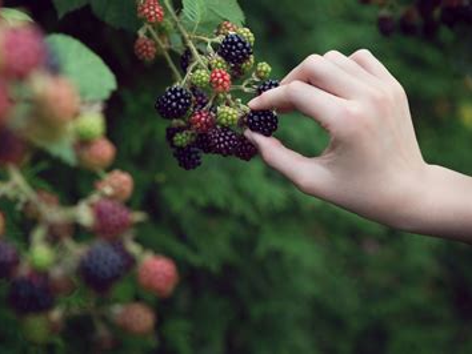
1. what is distance of the surface at (x=230, y=133) to the camera
Use centimeters.
59.2 cm.
2. Estimate the distance between the camera and the green leaf at (x=83, y=68). Use centimeters.
46.9 cm.
3. depth from camera for the blackberry at (x=104, y=265)
Use centimeters.
46.3 cm.
4. The berry cluster at (x=210, y=91) and the surface at (x=7, y=256): which is further from the camera?
The berry cluster at (x=210, y=91).
5. How much more distant than the surface at (x=10, y=61) is the surface at (x=220, y=65) (centimeters)?
17.8 cm.
6. Now find how far the surface at (x=10, y=61) is from the berry cluster at (x=210, y=91). Use centimeters.
21.0 cm.
